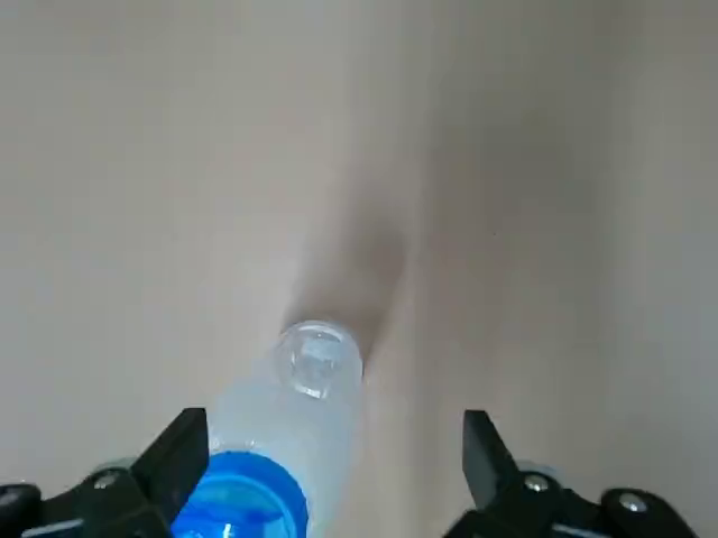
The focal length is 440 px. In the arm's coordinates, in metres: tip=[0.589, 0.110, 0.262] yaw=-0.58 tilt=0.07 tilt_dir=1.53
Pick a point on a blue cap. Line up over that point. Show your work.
Blue cap: at (248, 498)
Spot straight below the gripper: (365, 310)
Offset right in the picture ~ -0.040 m
Offset up in the picture ~ -0.044 m
Picture right, in the arm's axes = (cos(yaw), sin(yaw)) = (cos(-0.58), sin(-0.58)) = (0.836, -0.548)
Picture up, in the arm's axes = (-sin(yaw), cos(yaw)) = (0.548, 0.836)
Move = offset right * picture right + offset up * picture up = -0.040 * (0.836, -0.548) + (-0.044) * (0.548, 0.836) = (-0.058, -0.015) m
Target = tip + move = (0.589, 0.110) + (-0.058, -0.015) = (0.531, 0.095) m
Distance to move = sqrt((-0.058)**2 + (-0.015)**2) = 0.060 m
Lined up before moving (within 0.02 m)? 0.060 >= 0.02, so no
